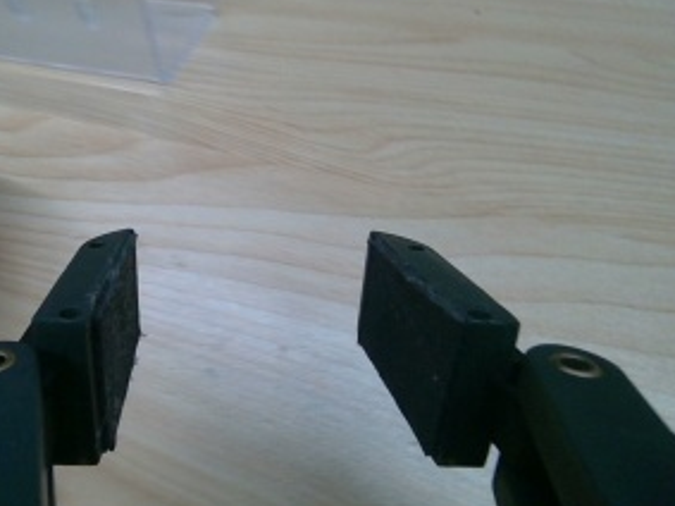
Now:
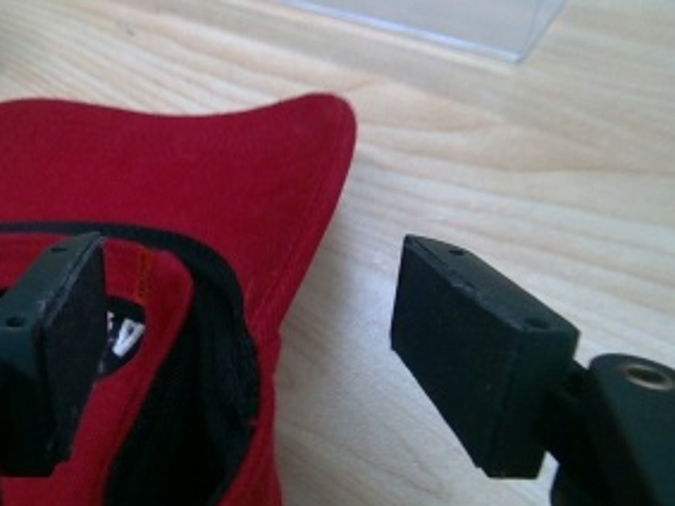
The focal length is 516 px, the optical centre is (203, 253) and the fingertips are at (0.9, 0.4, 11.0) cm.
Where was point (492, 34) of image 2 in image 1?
[133, 62]
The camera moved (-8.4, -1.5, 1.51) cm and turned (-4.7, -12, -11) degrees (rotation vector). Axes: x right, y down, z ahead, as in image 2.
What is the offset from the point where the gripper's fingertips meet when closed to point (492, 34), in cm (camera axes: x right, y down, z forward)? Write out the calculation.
Match in image 1: (133, 62)
Lens distortion: small
Corrected for the turn = (133, 62) rotated by (4.7, 12, 11) degrees = (284, 12)
Parallax in x = 284 - 492 = -208 px
Pixels from centre = 284 - 203 = 81 px
Depth = (focal length * move right - pixels from centre * move ahead) / parallax = (516 * (-8.4) - 81 * 1.51) / (-208) = (-4334.4 - 122.31) / (-208) = -4456.71 / (-208) = 21.4 cm
Right of the camera ≈ 12.1 cm
Down from the camera ≈ -9.2 cm
Offset = (right, down, depth) - fingertips = (12.1, -9.2, 21.4) - (0.9, 0.4, 11.0) = (11.2, -9.6, 10.4) cm
Between the fingers? no
